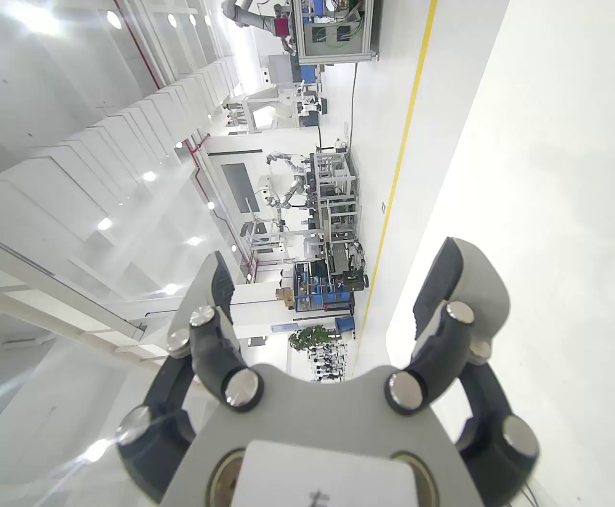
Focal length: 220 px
Prompt: Give me the depth of point (242, 12).
Options: 2.43 m | 4.42 m | 14.63 m | 8.05 m
Response: 2.43 m

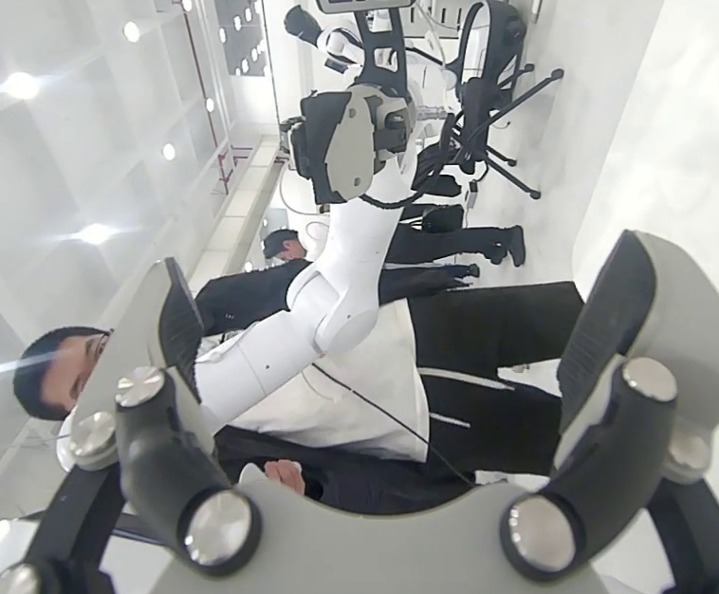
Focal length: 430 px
Prompt: Give me the depth of point (156, 138).
Options: 10.16 m | 5.30 m
Response: 5.30 m

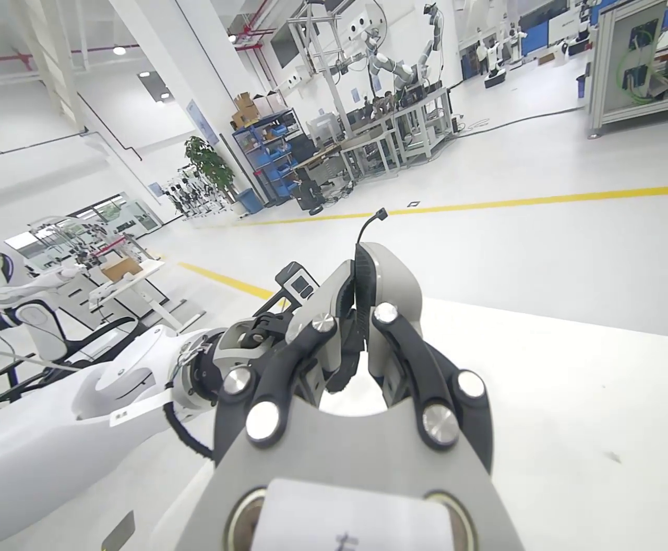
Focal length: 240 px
Prompt: Give me the depth of point (451, 234).
Options: 1.88 m | 0.33 m | 1.05 m | 0.58 m
Response: 1.88 m

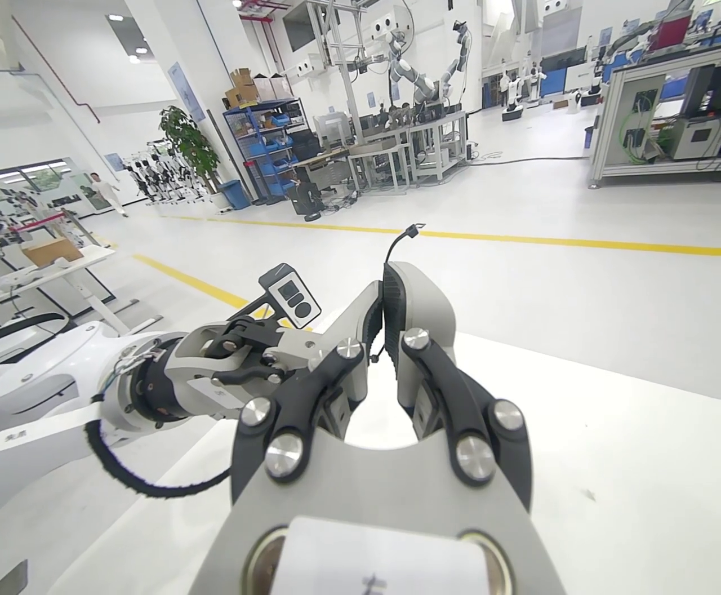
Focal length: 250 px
Prompt: Give me the depth of point (132, 119).
Options: 10.87 m | 5.07 m
Response: 5.07 m

